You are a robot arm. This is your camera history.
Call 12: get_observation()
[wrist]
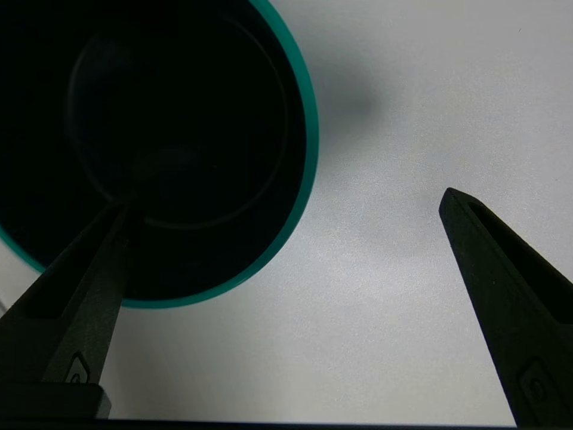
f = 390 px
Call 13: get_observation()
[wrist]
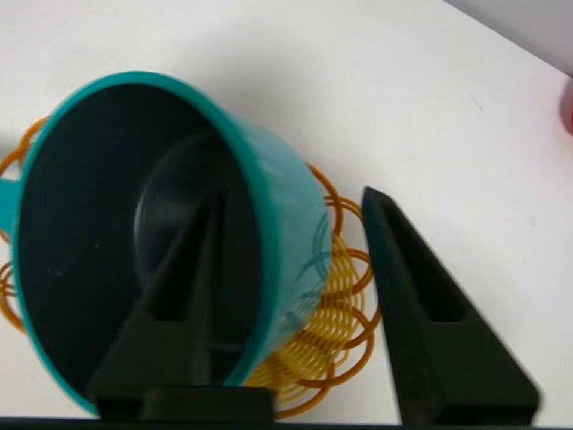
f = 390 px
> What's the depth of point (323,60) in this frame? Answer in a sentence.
Its depth is about 27cm.
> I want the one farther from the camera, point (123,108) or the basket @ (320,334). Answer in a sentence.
The more distant is the basket @ (320,334).
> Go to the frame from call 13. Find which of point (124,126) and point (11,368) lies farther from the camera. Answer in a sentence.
Point (11,368), it's more distant.
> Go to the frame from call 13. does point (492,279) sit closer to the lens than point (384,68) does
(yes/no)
Yes
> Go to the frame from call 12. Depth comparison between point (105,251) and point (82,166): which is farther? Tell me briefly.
Point (82,166), by depth.
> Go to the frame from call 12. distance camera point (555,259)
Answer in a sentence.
The camera is 20cm from point (555,259).
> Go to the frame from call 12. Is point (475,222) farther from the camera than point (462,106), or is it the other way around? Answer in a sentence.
Point (462,106) is more distant.
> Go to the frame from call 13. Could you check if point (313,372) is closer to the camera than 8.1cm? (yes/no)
No
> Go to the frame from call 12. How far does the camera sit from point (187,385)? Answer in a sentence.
Point (187,385) sits about 23cm away.
